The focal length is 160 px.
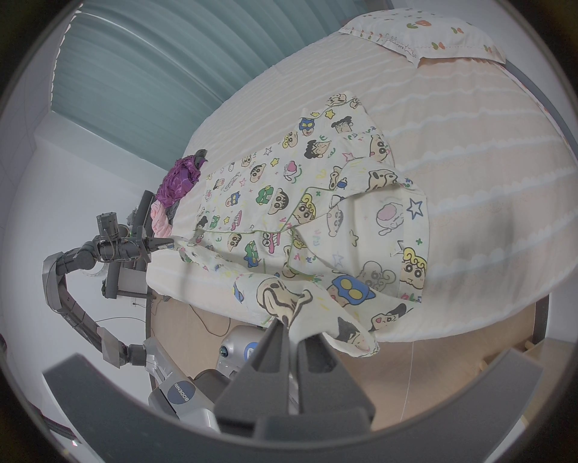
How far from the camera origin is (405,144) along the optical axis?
19.1cm

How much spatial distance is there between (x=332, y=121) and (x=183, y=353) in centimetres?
188.9

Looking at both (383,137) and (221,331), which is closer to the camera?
(383,137)

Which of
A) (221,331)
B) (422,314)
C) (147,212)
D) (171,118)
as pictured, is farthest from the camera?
(147,212)

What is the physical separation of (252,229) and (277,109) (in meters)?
0.431

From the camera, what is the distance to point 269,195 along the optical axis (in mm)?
322

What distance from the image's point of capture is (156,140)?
1.506m

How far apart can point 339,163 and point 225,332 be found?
1083 mm

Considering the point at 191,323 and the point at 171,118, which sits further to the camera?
the point at 171,118

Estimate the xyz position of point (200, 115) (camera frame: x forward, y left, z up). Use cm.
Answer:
(133.1, 98.0, 128.6)

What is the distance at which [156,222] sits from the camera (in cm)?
65.4

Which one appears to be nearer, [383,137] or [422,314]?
[422,314]

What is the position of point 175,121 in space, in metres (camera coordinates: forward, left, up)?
(1.325, 1.326, 1.291)

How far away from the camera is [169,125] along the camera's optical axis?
53.40 inches

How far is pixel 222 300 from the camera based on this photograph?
321 millimetres

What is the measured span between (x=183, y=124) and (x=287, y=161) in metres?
1.978

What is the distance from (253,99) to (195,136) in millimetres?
872

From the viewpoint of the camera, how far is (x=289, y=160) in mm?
317

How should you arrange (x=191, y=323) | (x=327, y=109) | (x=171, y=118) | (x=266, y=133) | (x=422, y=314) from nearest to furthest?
(x=422, y=314) → (x=327, y=109) → (x=266, y=133) → (x=191, y=323) → (x=171, y=118)

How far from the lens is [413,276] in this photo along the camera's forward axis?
14.6 centimetres

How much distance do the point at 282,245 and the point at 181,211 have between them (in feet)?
2.095

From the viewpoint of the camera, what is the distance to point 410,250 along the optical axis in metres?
0.157

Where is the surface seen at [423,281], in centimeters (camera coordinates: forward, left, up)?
(13.9, -15.5, -5.7)
